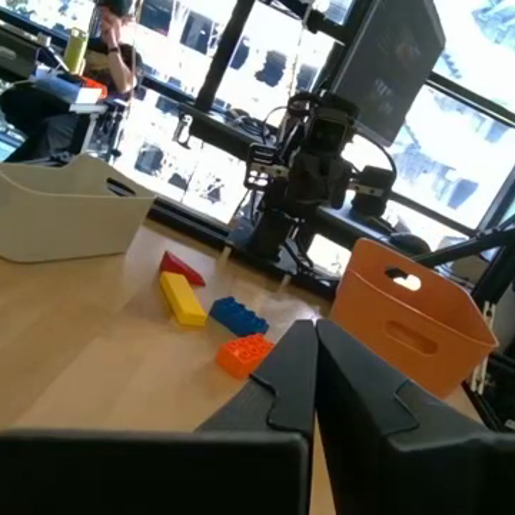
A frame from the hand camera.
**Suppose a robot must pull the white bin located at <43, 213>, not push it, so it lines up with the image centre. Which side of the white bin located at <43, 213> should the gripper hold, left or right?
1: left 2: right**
2: right

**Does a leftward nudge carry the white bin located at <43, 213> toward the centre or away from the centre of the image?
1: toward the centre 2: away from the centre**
2: away from the centre

